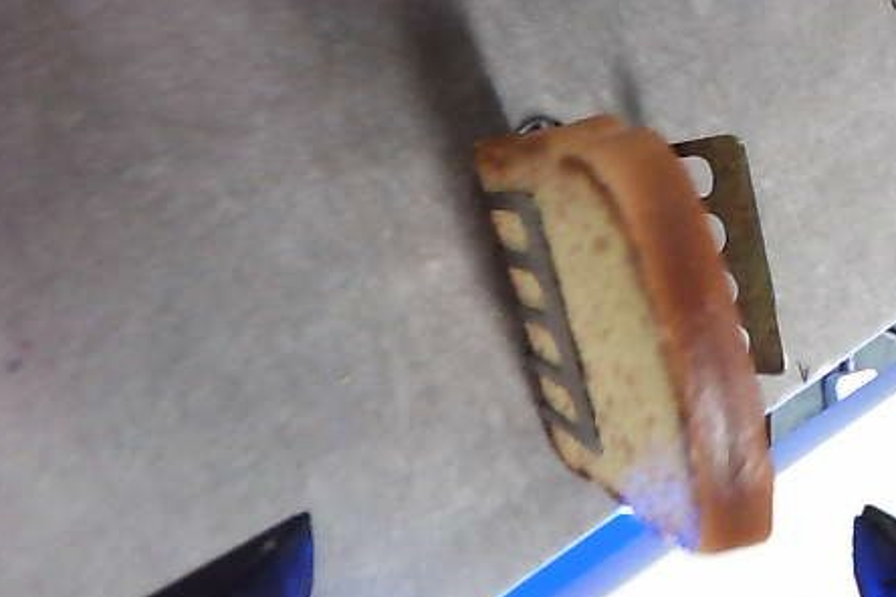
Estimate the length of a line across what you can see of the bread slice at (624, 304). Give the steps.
Physical size: about 10.6 cm
Opposite edges: (577, 125), (689, 546)
Apparent size = sqrt((689 - 577)^2 + (546 - 125)^2) = 436 px
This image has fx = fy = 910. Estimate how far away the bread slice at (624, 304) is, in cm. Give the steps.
Distance from the camera = focal length * physical size / apparent size = 910 * 10.6 / 436 = 22.1 cm
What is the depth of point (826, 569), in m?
0.41
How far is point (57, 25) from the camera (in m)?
0.25
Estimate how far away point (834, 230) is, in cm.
39.0
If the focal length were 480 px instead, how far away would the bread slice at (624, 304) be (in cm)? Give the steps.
Distance from the camera = focal length * physical size / apparent size = 480 * 10.6 / 436 = 11.7 cm
